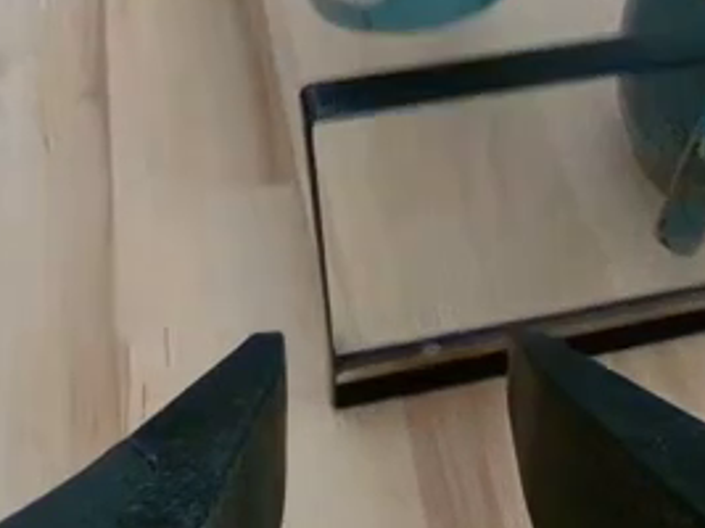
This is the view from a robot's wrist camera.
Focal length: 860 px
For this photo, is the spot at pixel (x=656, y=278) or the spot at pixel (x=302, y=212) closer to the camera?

In this photo, of the spot at pixel (x=656, y=278) and the spot at pixel (x=302, y=212), the one closer to the camera is the spot at pixel (x=656, y=278).

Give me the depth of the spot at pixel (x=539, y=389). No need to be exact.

Seen from the camera, the spot at pixel (x=539, y=389) lies at a depth of 95 mm.

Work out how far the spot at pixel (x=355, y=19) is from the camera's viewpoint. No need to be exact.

Looking through the camera, the spot at pixel (x=355, y=19) is about 274 mm away.

